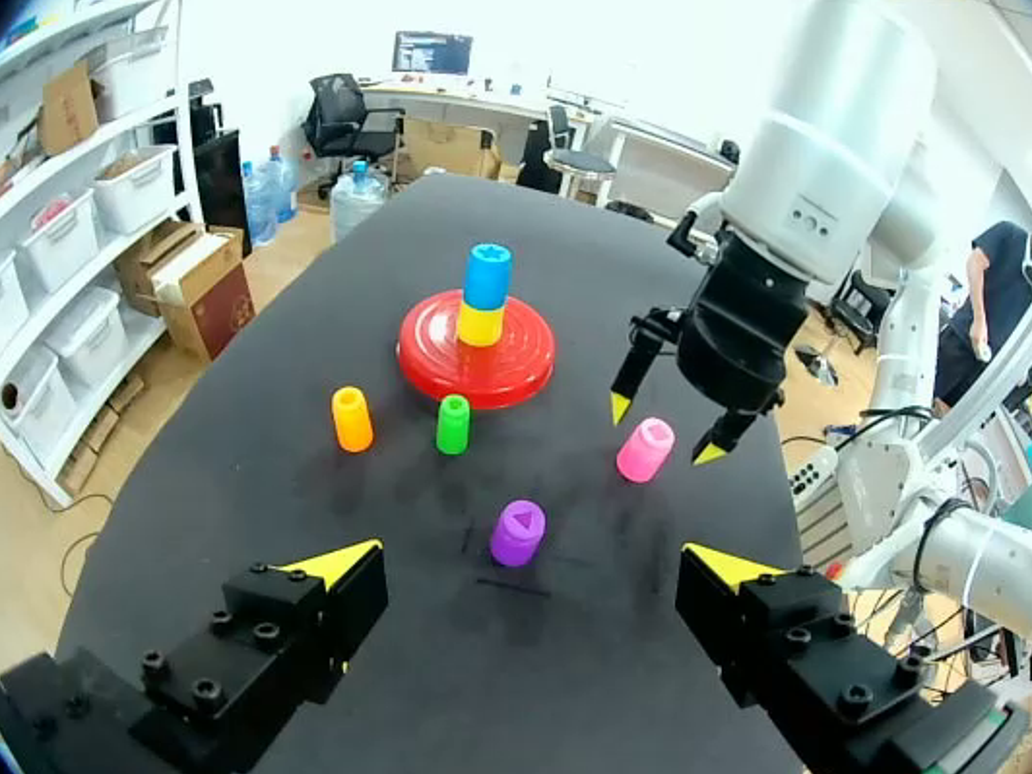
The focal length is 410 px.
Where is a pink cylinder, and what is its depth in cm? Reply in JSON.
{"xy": [648, 443], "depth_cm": 35.1}
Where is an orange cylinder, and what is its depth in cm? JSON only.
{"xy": [352, 421], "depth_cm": 31.2}
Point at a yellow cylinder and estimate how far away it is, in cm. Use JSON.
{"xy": [482, 326], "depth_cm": 41.0}
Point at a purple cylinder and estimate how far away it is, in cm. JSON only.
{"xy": [520, 528], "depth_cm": 27.3}
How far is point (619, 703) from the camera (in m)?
0.238
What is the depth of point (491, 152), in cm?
201.9
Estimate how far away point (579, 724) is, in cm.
22.2
